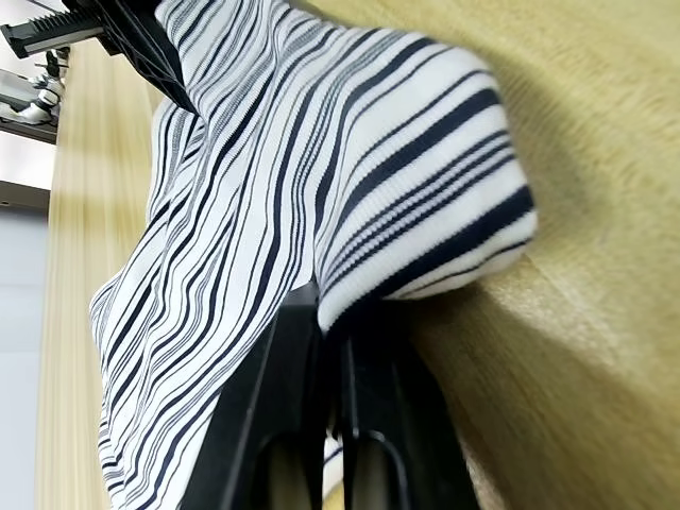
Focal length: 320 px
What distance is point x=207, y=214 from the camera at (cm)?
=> That's 16 cm.
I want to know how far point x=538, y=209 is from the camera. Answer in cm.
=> 7 cm.
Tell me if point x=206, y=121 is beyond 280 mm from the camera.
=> no
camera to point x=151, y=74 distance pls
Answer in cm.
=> About 19 cm from the camera.
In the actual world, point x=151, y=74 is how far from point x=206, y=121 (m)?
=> Estimated: 0.05 m.
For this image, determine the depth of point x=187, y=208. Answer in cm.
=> Depth: 17 cm.
